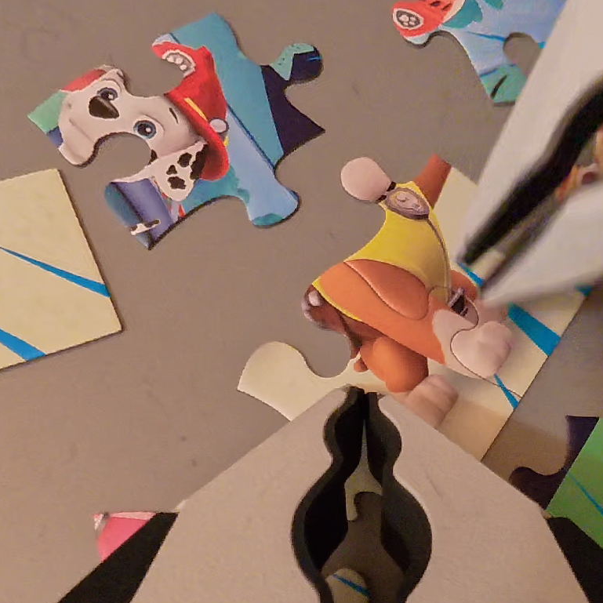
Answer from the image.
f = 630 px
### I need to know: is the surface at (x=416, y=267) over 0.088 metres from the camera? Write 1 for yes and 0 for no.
1

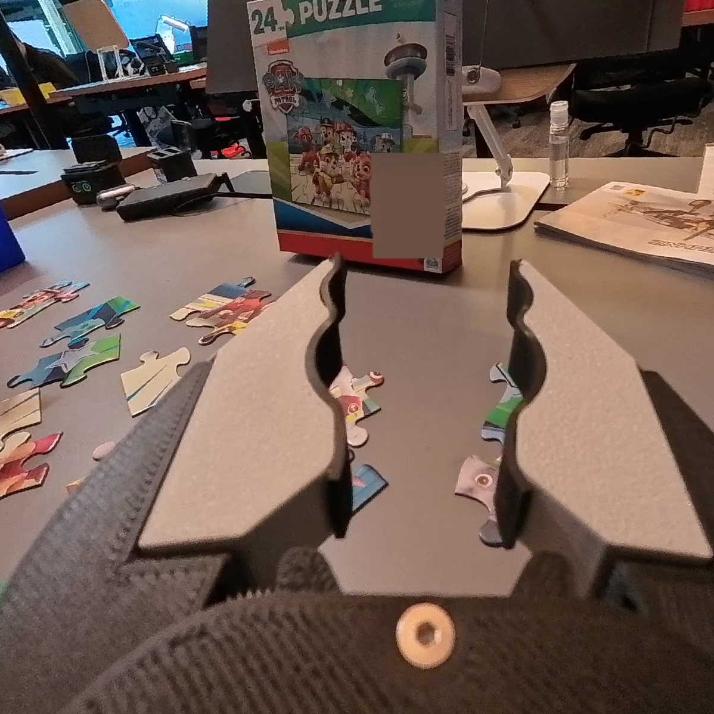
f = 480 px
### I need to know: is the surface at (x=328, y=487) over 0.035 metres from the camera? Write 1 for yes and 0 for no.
1

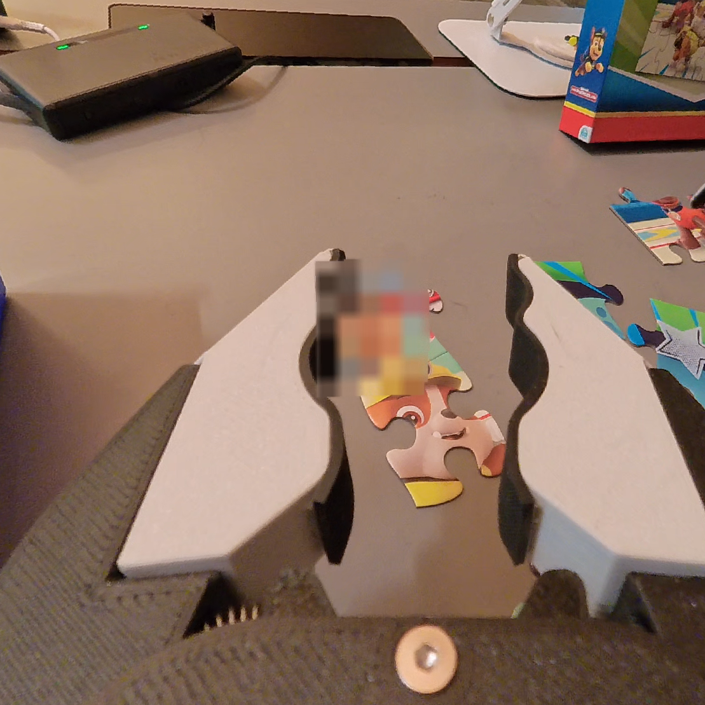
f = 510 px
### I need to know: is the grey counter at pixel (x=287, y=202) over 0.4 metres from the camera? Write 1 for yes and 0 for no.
0

